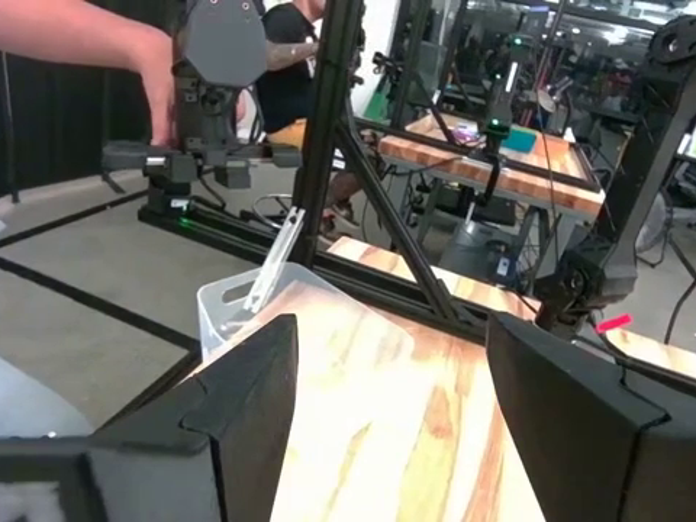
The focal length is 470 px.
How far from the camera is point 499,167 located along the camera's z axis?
4.991ft

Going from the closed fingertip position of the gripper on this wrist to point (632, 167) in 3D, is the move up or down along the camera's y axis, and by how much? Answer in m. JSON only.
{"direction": "up", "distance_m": 0.119}

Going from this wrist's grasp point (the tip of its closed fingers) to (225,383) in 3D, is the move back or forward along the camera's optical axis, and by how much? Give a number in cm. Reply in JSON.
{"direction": "back", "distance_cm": 3.8}

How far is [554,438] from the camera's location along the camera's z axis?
0.257 feet

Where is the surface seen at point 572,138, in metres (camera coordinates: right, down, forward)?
(1.095, -0.598, 2.264)

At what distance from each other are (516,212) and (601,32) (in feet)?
5.691

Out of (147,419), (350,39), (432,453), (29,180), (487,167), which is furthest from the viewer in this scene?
(29,180)

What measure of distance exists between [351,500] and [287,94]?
1.953m

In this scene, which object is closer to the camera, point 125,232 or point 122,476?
point 122,476

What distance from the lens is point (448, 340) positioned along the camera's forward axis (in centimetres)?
62.2

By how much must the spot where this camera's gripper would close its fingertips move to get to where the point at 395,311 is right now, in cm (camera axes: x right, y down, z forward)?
(5.3, 5.1, 54.5)

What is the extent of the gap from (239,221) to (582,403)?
0.753 m

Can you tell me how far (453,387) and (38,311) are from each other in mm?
1785

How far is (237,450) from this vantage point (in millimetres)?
66

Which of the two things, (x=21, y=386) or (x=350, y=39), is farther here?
(x=21, y=386)

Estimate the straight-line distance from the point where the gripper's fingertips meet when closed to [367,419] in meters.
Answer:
0.388

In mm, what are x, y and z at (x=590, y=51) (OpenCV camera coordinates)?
(1922, -1656, 3645)

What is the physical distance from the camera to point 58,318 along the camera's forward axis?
5.813ft

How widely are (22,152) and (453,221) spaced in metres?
2.556

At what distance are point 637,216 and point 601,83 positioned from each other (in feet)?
12.721

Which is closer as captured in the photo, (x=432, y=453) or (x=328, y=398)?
(x=432, y=453)

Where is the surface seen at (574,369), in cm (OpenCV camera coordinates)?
(3.7, 1.7, 7.5)

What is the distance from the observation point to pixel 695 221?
4138 mm

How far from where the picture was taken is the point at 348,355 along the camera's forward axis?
1.823 ft

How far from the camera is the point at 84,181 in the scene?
114.35 inches

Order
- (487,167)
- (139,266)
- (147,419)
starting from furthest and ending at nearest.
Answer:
(139,266), (487,167), (147,419)

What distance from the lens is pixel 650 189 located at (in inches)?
19.54
